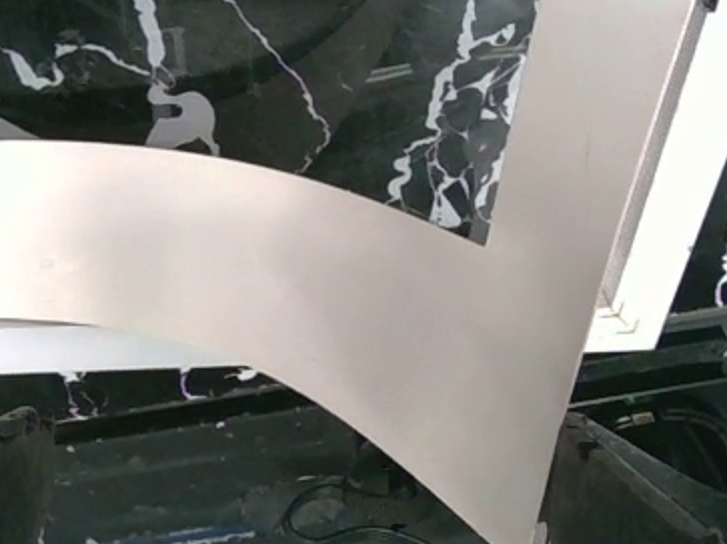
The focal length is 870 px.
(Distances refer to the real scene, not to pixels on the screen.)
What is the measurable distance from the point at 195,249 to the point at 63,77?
0.171ft

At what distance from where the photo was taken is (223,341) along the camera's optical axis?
0.23 metres

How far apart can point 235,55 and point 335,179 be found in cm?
4.4

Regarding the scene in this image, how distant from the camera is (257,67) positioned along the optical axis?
21.6cm

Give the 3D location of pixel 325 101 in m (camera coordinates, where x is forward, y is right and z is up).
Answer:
(0.223, -0.010, 0.043)

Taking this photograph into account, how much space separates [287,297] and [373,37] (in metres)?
0.07

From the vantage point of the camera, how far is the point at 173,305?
0.23m

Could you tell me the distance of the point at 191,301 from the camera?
22.6 centimetres

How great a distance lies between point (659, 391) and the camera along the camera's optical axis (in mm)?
301

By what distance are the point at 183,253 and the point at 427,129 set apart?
71 millimetres

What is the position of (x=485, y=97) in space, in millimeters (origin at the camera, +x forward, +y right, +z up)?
(228, 31, 45)

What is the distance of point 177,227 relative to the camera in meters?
0.22

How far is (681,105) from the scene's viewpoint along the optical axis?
0.21 m

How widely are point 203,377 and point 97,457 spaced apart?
59 millimetres

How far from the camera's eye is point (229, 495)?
325 millimetres

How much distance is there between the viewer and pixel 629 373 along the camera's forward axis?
11.97 inches

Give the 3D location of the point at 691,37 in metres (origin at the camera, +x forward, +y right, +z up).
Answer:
(0.199, 0.073, 0.052)

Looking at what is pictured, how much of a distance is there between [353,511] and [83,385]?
119 millimetres

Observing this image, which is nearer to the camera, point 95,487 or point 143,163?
point 143,163
